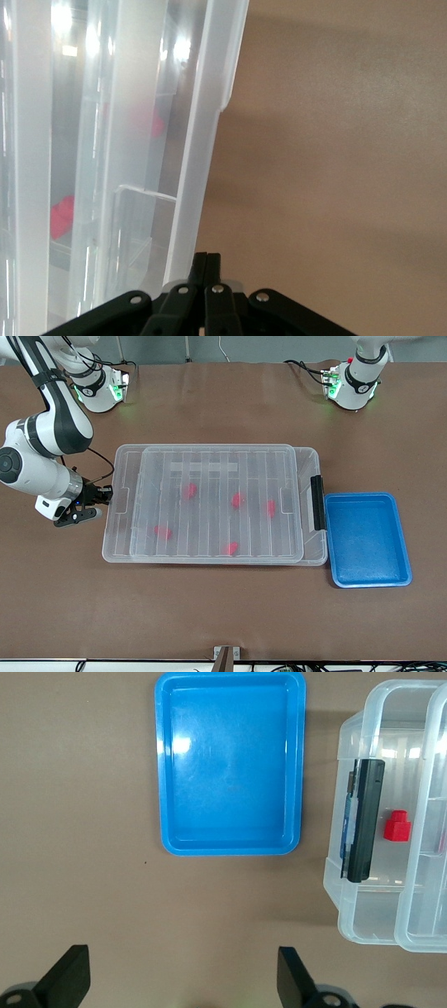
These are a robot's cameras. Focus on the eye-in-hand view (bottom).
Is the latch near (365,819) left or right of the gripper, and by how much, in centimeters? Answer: 24.2 to the right
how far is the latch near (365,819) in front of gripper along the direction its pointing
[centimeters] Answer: 29.9
